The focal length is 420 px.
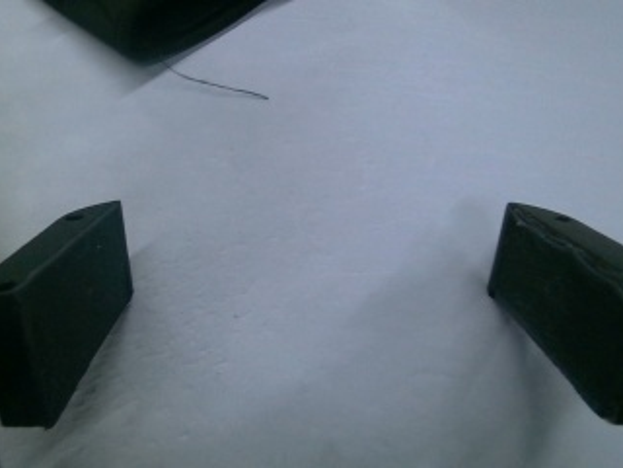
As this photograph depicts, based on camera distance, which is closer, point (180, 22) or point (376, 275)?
point (376, 275)

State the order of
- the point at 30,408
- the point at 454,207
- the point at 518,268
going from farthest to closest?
the point at 454,207
the point at 518,268
the point at 30,408

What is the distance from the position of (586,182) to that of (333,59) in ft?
0.266

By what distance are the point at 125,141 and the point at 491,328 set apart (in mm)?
106

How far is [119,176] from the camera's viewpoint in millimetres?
110

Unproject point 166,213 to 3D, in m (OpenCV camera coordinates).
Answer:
(-0.037, -0.005, 0.106)

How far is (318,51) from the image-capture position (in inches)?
5.29

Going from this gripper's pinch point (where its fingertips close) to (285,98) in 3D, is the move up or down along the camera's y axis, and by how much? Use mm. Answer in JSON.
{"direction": "up", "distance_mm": 36}

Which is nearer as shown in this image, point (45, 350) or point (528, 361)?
point (45, 350)

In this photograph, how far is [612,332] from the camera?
0.066m

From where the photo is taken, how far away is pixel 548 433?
9.1cm

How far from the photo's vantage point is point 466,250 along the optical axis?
0.109 metres

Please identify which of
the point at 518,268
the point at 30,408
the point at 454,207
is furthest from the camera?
the point at 454,207

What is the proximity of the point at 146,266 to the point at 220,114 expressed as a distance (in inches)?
1.94

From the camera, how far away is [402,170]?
11.7cm

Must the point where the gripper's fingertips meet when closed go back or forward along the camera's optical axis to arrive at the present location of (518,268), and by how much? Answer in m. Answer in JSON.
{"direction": "back", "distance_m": 0.021}

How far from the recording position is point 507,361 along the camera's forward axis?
3.83 inches

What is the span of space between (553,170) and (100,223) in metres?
0.117

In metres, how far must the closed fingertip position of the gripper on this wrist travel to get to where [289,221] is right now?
0.004

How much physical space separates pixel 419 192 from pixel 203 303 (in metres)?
0.063

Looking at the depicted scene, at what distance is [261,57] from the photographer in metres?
0.132

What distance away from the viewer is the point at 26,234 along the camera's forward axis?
10.1 cm

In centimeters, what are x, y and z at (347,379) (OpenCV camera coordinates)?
(0.8, 3.2, 9.3)

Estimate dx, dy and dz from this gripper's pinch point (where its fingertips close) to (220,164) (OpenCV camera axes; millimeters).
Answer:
(-22, -14, 6)

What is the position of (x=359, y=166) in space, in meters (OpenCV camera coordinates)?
(0.013, -0.018, 0.117)

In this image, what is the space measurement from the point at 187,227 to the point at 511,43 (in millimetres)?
120

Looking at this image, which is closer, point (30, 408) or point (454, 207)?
point (30, 408)
